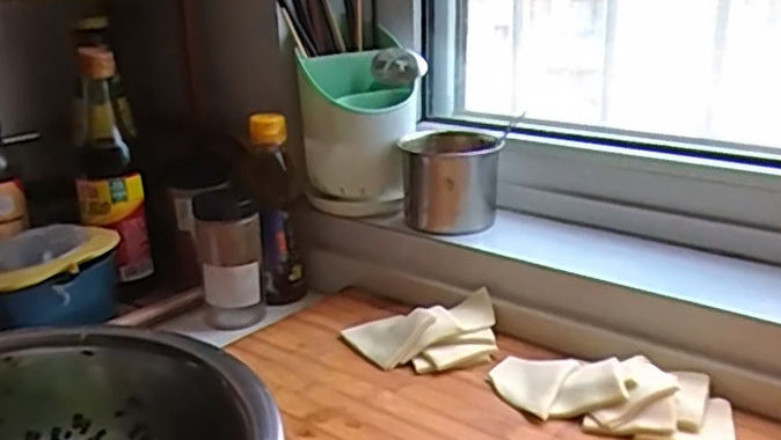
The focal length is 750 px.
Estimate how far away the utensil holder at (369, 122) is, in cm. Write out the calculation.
Edges: (361, 51), (361, 216)
True span ≈ 16.3 cm
Apparent span = 216 - 51 = 165 px
Depth = focal length × true span / apparent span = 750 × 16.3 / 165 = 74.1 cm
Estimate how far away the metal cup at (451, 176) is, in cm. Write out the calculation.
Edges: (398, 145), (505, 145)
True span ≈ 10.2 cm
Apparent span = 505 - 398 = 107 px
Depth = focal length × true span / apparent span = 750 × 10.2 / 107 = 71.5 cm
